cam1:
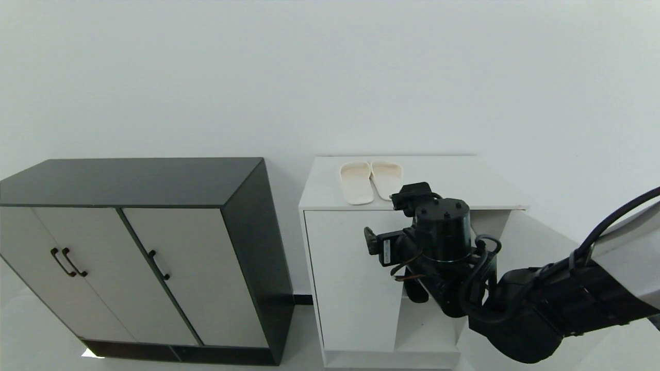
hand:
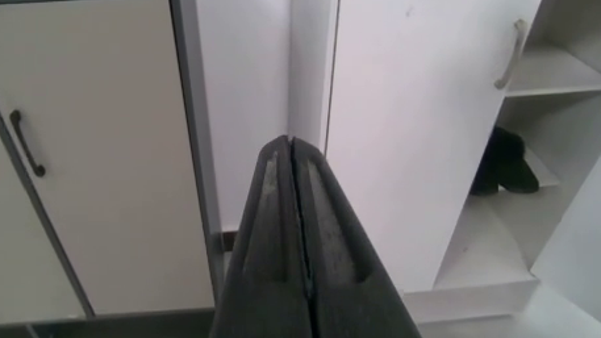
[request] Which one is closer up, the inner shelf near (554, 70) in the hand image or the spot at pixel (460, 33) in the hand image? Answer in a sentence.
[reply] The spot at pixel (460, 33) in the hand image is closer to the camera.
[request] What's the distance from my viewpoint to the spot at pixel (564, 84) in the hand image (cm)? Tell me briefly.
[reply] Close to 72.8 centimeters.
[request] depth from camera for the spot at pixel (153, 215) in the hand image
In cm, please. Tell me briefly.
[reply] Approximately 65.8 centimeters.
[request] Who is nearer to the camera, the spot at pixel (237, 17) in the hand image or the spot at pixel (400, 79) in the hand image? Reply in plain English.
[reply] The spot at pixel (400, 79) in the hand image, by the look of it.
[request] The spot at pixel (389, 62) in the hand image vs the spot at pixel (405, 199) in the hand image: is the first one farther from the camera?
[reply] no
